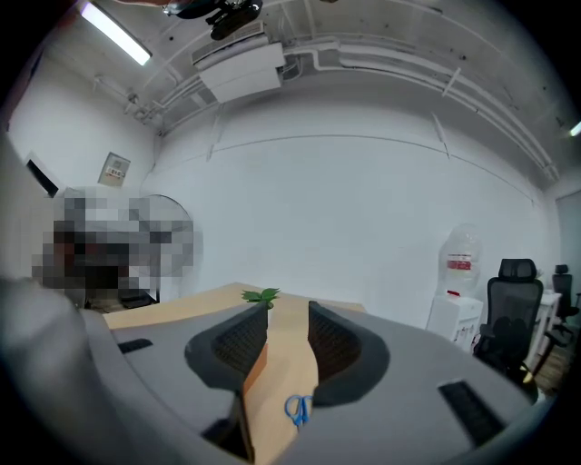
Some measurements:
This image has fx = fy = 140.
point <312, 354> camera depth: 0.358 m
distance camera to point <251, 169>: 1.172 m
the plant distance from viewpoint: 0.526 m
